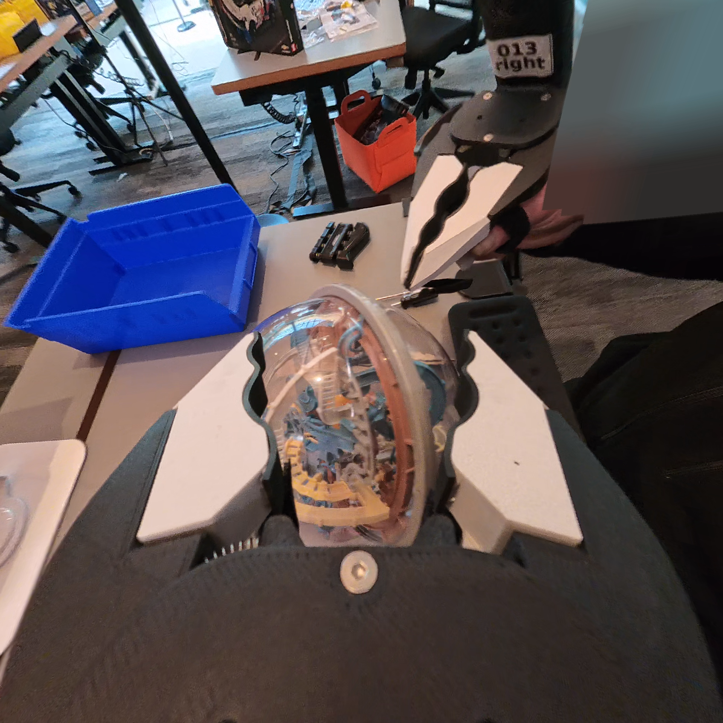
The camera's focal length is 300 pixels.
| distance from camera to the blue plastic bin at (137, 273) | 55.1 centimetres |
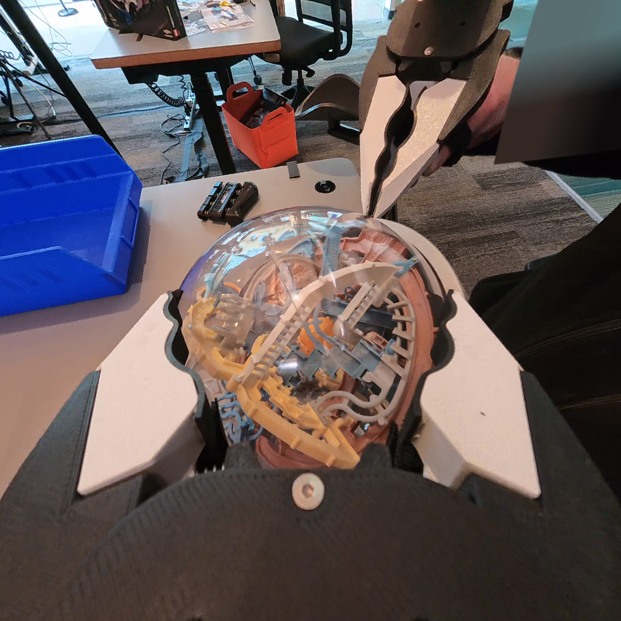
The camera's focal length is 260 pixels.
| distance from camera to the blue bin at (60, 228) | 41.5 centimetres |
